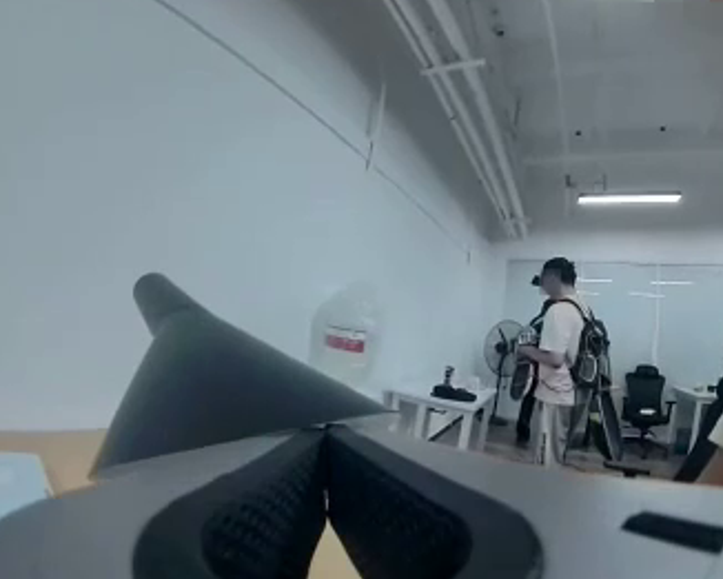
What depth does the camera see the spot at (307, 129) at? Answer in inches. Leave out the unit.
57.1
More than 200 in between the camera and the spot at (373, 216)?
no
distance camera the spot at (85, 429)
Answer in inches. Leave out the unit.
29.4
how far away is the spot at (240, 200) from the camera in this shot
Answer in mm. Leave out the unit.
1174
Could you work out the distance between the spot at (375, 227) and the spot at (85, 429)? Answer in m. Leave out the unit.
1.766
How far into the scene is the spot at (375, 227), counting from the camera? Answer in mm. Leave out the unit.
2053
